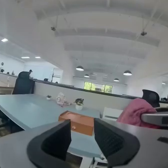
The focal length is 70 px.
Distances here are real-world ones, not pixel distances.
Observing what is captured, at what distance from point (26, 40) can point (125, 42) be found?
14.783 feet

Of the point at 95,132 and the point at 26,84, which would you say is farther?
the point at 26,84

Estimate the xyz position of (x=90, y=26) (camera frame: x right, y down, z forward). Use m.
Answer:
(0.279, -2.515, 2.754)

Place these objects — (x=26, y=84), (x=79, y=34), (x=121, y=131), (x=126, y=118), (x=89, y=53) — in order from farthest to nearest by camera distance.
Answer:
(x=89, y=53) > (x=79, y=34) > (x=26, y=84) > (x=126, y=118) > (x=121, y=131)

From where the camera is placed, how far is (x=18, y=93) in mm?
1134

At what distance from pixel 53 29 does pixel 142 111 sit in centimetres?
311.2

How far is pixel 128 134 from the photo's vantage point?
57 mm

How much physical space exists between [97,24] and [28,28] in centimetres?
283.1

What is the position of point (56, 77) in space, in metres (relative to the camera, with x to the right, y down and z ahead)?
(-1.999, -0.475, 5.350)

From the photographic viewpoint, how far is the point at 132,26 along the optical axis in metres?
2.156

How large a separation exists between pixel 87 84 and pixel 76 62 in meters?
2.103

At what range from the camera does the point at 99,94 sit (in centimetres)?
109.5

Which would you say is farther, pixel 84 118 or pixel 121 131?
pixel 84 118

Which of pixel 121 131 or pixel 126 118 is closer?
pixel 121 131

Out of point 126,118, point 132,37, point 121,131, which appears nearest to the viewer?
point 121,131

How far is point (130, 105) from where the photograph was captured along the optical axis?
203mm

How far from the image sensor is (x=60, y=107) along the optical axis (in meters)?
0.886

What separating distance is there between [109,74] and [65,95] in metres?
5.362

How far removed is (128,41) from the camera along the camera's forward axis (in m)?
3.002

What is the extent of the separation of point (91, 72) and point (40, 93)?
5.179 metres

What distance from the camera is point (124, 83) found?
5.416 meters

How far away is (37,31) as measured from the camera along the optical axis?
2.547 m

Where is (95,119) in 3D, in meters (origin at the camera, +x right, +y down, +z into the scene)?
(0.017, 0.054, 0.107)
